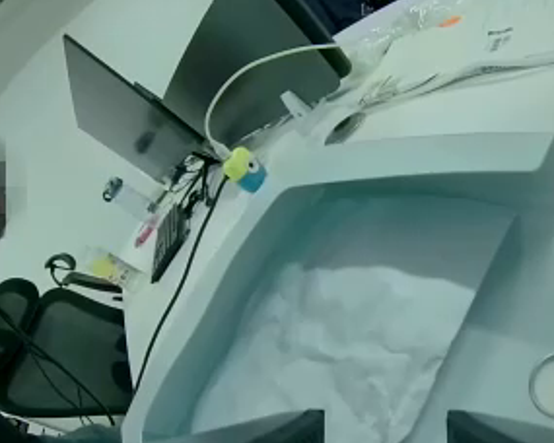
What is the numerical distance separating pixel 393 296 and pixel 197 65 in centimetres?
65.6

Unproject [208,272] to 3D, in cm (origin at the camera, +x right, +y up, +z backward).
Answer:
(-5.8, -4.2, -25.5)

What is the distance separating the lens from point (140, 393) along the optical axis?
0.803ft

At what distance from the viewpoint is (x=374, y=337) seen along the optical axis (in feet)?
0.492

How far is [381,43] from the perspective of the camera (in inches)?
17.94

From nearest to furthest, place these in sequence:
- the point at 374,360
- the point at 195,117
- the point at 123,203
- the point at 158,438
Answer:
the point at 374,360, the point at 158,438, the point at 195,117, the point at 123,203

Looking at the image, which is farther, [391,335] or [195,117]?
[195,117]

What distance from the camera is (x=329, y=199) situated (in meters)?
0.287

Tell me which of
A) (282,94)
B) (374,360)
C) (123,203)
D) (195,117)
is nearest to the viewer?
(374,360)

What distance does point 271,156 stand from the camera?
0.446 meters

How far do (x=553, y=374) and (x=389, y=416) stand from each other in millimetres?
79

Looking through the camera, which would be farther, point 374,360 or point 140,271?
point 140,271

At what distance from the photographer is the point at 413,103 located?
29.8 cm

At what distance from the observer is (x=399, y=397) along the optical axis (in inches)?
4.55

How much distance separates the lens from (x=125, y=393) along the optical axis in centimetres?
68.6

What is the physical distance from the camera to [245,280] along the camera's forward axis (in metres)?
0.255

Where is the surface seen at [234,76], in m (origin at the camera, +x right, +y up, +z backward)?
(-0.057, 0.173, -0.358)

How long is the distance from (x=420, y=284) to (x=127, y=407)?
0.797 m

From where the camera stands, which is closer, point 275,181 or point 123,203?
point 275,181

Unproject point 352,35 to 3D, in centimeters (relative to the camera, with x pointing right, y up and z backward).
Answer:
(19.4, 57.4, -82.7)

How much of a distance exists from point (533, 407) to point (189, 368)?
0.790ft

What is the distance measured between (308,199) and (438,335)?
0.178 meters

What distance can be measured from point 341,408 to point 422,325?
6.6 centimetres
